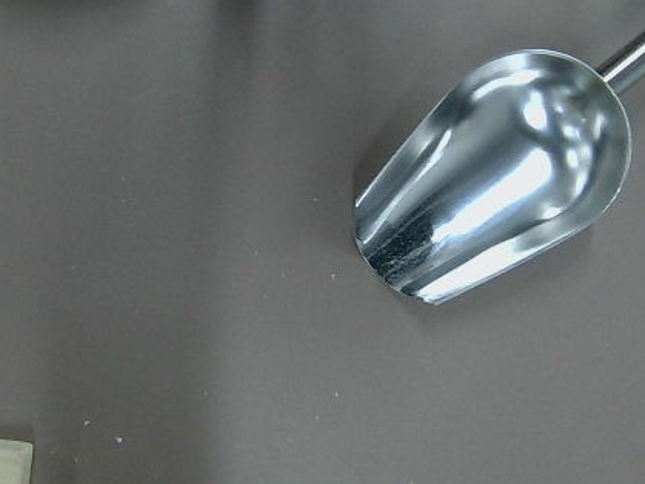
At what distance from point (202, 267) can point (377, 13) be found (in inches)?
6.79

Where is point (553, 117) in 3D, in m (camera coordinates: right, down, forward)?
(0.121, -0.065, 0.372)

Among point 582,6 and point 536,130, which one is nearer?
point 536,130

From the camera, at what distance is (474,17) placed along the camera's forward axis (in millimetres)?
400

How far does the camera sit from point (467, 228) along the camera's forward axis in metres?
0.375

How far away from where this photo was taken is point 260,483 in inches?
15.13

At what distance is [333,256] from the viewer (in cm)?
39.1

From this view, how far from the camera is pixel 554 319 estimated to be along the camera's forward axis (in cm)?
39.6

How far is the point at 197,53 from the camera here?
391 millimetres

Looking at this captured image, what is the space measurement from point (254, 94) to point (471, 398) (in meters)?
0.204

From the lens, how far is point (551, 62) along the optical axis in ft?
1.201

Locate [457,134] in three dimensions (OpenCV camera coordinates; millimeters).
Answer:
(70, -56, 369)

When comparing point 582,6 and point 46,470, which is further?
point 582,6

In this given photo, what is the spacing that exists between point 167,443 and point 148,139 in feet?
0.538

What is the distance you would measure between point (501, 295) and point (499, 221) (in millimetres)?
45

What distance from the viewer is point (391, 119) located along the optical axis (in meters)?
0.395

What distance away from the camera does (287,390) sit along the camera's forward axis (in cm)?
38.7

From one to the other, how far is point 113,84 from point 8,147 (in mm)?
66

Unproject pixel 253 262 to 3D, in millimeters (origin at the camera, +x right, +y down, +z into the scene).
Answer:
(-38, 11, 388)

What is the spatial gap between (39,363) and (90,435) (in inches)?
1.86
